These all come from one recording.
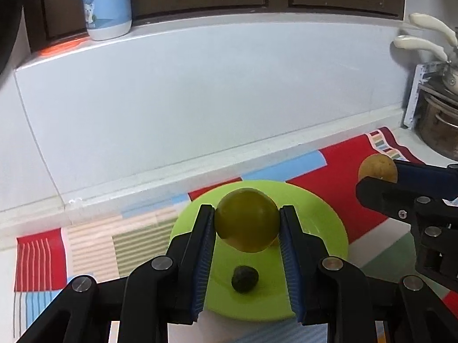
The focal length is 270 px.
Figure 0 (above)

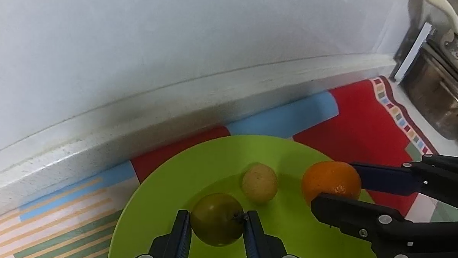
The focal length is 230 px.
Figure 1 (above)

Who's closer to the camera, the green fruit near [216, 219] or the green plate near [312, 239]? The green fruit
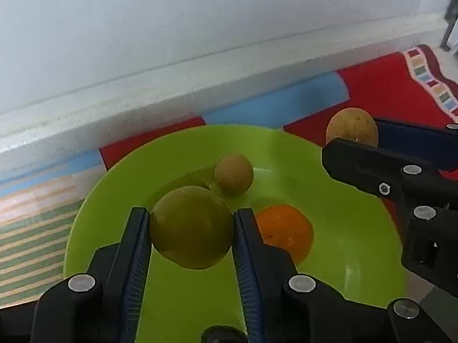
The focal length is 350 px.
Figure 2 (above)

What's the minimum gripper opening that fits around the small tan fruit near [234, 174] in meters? 0.027 m
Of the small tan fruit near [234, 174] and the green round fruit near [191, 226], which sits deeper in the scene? The small tan fruit
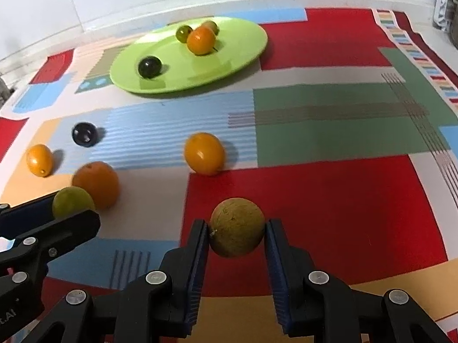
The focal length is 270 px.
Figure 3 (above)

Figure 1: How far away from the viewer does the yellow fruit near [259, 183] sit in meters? 0.166 m
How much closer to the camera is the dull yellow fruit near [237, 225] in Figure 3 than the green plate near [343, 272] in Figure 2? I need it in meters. 0.095 m
